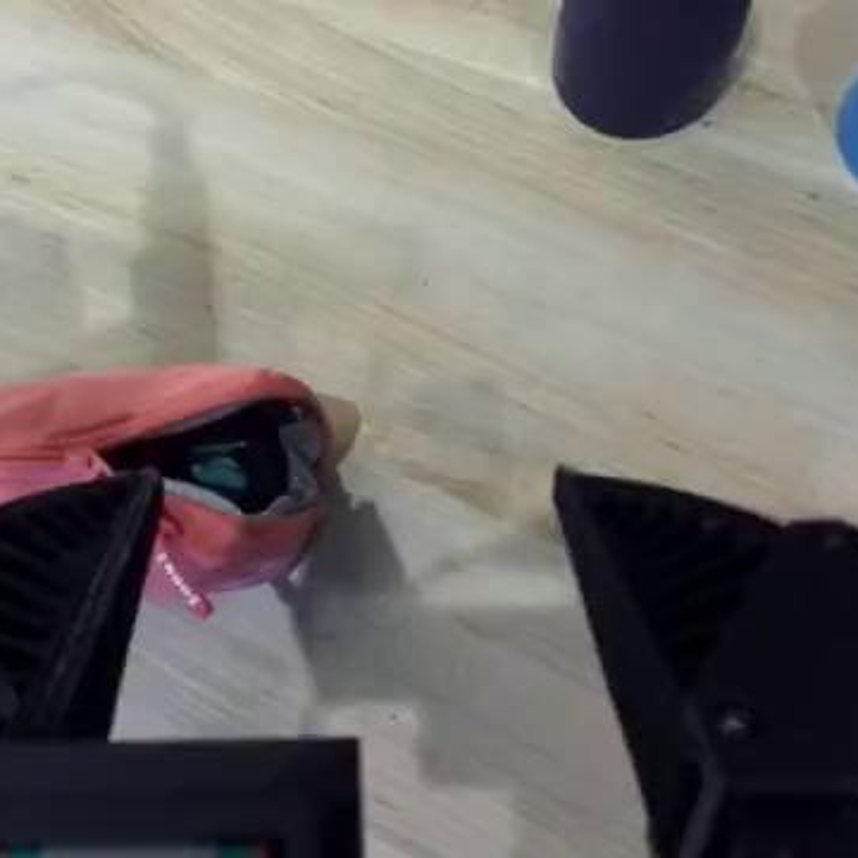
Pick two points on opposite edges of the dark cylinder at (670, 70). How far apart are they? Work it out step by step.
Real size ≈ 7.2 cm
Edge pixels: (554, 70), (735, 70)
Size in the image = 735 − 554 = 181 px
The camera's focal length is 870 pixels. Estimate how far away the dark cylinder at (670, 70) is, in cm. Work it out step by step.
Distance from the camera = focal length × real size ÷ size in the image = 870 × 7.2 ÷ 181 = 34.6 cm
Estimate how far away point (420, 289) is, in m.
0.384
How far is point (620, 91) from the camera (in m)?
0.352
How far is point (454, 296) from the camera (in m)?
0.381
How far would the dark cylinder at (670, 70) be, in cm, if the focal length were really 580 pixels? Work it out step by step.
Distance from the camera = focal length × real size ÷ size in the image = 580 × 7.2 ÷ 181 = 23.1 cm
